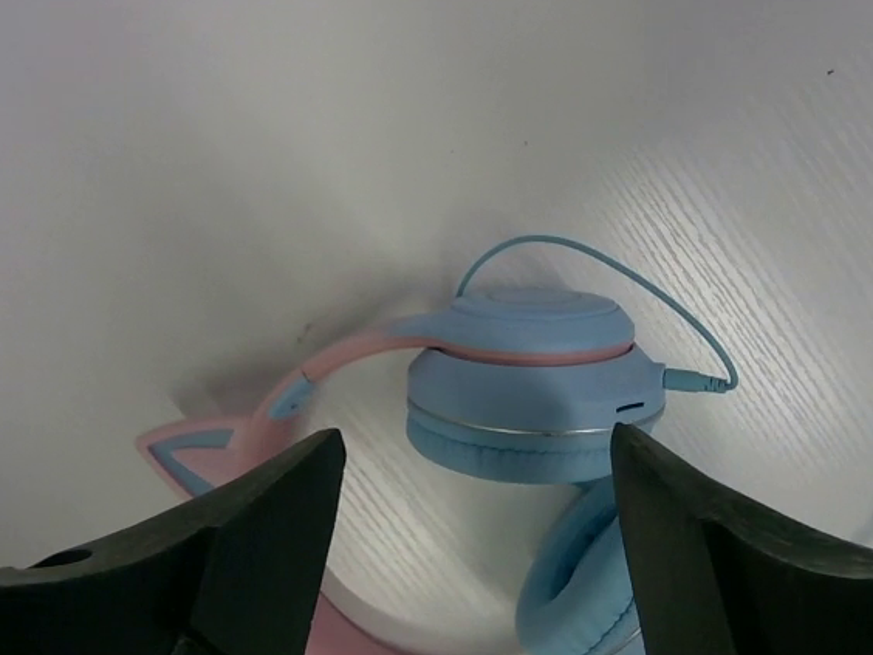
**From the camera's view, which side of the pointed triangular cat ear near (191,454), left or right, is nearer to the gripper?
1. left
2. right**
2

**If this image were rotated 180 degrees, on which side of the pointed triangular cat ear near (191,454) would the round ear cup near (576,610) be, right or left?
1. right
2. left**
2

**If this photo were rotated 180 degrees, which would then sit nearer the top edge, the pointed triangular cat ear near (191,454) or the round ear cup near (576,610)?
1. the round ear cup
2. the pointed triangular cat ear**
1

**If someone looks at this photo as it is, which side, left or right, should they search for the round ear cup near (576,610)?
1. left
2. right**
2

